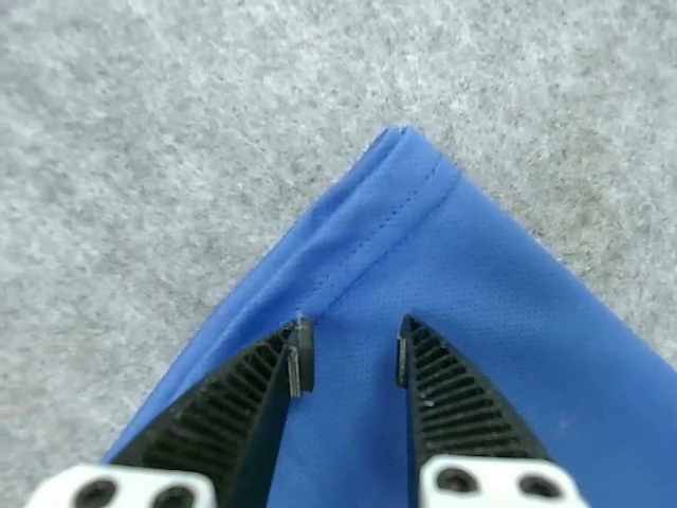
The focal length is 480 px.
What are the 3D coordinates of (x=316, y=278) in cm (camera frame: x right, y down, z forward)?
(-0.3, 0.8, 12.8)

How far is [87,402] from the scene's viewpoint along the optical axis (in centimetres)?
12.7

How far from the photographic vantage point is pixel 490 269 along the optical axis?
132 mm

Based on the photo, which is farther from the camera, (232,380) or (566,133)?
(566,133)

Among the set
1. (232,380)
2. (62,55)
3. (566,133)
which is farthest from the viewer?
(566,133)

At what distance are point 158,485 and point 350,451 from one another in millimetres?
72

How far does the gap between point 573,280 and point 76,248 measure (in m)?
0.133

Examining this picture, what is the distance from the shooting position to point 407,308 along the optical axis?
0.132 metres

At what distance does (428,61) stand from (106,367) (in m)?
0.123

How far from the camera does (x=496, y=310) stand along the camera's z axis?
0.133 metres

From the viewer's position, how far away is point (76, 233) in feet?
0.413

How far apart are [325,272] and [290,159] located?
33 millimetres

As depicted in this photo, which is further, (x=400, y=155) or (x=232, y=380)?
(x=400, y=155)

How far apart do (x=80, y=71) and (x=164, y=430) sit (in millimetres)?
94

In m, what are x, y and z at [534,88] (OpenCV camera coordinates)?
(0.062, -0.048, 0.144)

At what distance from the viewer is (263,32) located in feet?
0.434

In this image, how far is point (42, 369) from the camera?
125 mm

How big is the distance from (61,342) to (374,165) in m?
0.094

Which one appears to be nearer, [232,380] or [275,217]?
[232,380]

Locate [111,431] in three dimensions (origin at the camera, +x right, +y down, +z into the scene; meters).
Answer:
(-0.057, 0.048, 0.128)

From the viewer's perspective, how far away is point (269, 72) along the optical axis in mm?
133

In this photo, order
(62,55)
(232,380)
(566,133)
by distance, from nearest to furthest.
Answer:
(232,380), (62,55), (566,133)

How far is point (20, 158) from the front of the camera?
12.4cm
